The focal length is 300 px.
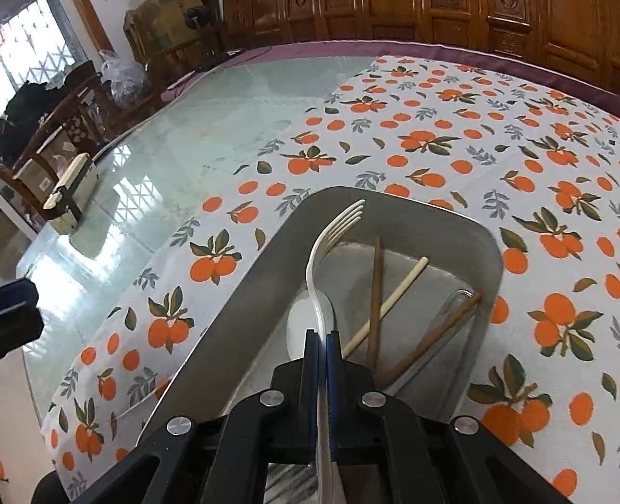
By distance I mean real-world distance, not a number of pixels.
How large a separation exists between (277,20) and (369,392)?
1.690m

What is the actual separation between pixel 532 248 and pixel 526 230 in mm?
18

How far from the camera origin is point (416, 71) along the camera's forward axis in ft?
1.338

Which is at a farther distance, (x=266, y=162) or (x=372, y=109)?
(x=372, y=109)

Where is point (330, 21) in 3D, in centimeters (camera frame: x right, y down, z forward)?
(8.2, -105.5, 104.7)

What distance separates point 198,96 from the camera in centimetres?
61.7

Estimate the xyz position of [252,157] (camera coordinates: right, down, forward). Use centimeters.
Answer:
(-6.7, -11.0, 33.0)

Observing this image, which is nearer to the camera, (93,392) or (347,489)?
(347,489)

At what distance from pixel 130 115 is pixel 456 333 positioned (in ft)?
5.819

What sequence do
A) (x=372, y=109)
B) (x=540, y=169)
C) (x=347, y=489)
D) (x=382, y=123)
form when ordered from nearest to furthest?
(x=347, y=489) < (x=540, y=169) < (x=382, y=123) < (x=372, y=109)

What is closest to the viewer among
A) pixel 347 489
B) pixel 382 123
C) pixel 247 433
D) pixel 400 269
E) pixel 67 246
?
pixel 247 433

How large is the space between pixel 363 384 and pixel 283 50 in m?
1.434

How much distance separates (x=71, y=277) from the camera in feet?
1.056

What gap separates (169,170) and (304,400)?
16.57 inches

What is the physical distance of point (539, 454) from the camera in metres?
0.098

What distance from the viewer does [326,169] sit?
0.285 metres

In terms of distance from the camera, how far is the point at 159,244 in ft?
0.979

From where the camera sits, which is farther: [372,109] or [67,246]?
[67,246]

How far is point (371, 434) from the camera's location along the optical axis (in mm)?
68

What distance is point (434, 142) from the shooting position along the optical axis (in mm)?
276

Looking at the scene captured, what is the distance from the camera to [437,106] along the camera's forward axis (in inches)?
12.67

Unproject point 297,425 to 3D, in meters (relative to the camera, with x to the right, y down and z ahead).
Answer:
(-0.004, 0.047, 0.070)

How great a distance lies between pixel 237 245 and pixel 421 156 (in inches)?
7.60
